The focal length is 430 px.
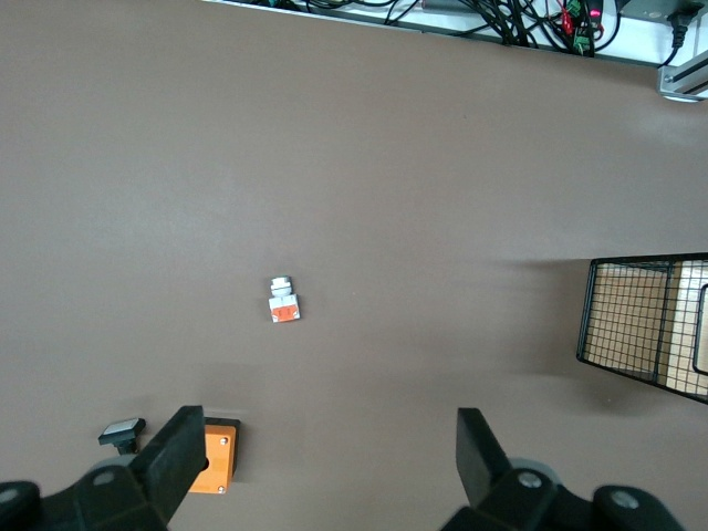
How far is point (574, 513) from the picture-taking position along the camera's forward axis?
0.100m

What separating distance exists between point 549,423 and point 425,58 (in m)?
0.584

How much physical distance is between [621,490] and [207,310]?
0.587 meters

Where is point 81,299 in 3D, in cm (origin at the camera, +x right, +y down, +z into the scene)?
(-39.1, 4.1, 60.3)

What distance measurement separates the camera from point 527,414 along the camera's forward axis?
0.648 metres

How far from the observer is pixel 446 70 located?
64.2cm

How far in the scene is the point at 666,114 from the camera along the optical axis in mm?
666

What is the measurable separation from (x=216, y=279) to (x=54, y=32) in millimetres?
415

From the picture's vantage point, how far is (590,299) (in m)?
0.649

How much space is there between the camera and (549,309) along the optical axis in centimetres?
65.1

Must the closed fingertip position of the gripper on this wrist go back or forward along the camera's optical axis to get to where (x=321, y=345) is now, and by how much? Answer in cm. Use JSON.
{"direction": "forward", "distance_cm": 46.3}

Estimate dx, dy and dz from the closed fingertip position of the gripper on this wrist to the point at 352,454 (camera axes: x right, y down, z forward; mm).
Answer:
(3, 209, 465)

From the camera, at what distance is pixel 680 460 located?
665mm

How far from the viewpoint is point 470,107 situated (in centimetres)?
64.4

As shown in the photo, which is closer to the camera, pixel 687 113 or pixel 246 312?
pixel 246 312

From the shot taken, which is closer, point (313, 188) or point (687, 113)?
point (313, 188)

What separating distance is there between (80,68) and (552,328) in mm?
789

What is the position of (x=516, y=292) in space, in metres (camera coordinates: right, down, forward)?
(0.240, 0.034, 0.648)

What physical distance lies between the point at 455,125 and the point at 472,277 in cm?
22.9

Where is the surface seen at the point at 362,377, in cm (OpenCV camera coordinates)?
(0.7, 15.8, 63.1)

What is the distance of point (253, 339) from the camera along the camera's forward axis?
0.620 m

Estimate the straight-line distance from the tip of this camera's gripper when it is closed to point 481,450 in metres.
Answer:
0.064

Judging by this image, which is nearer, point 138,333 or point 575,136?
point 138,333

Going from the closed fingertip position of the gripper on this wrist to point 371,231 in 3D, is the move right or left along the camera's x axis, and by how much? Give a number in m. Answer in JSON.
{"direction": "right", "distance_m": 0.030}

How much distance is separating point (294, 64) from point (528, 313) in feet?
1.668
